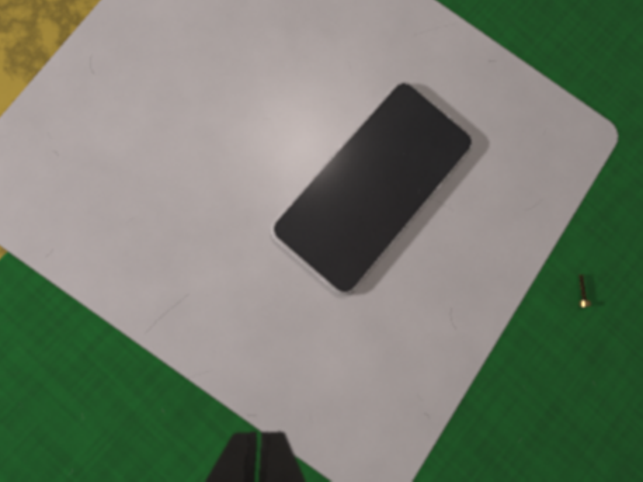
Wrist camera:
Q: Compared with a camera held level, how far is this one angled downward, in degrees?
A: 80°
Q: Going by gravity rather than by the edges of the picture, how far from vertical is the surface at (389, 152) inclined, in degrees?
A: 90°
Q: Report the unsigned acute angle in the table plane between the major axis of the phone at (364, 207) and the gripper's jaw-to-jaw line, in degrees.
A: 48°
